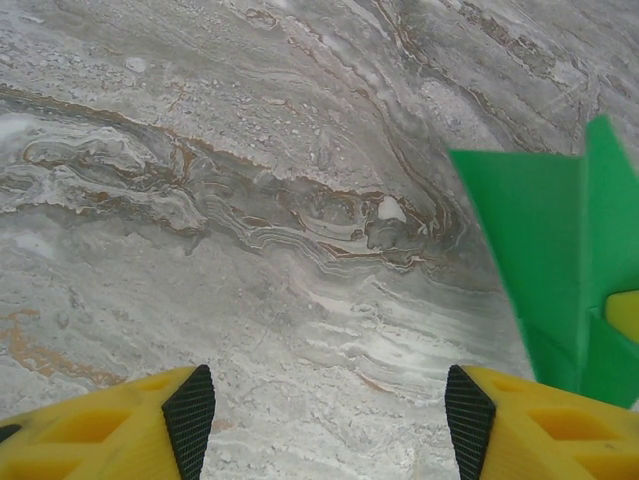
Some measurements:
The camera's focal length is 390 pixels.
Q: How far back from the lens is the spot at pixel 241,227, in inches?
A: ~9 in
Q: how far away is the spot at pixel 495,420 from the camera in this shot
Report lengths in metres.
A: ~0.07 m
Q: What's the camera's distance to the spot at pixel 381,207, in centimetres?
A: ~27 cm
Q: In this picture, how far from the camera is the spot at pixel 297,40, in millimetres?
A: ~278 mm
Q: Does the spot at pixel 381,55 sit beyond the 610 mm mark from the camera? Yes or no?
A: no
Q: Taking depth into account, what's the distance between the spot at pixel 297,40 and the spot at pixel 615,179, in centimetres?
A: ~22 cm
